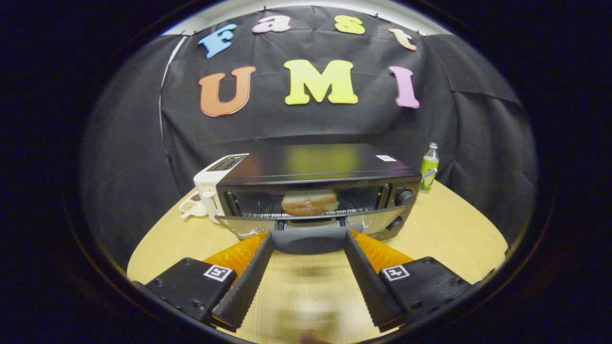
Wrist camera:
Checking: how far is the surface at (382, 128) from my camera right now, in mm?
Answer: The depth is 678 millimeters.
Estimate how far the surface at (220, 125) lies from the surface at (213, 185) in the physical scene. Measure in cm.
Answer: Roughly 50.1 centimeters.
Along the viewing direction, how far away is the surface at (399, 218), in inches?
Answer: Close to 9.3 inches.
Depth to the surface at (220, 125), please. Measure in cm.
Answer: The depth is 62.5 centimeters.
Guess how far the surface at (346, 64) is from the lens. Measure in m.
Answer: It's about 0.591 meters away.
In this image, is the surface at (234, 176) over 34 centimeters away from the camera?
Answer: No
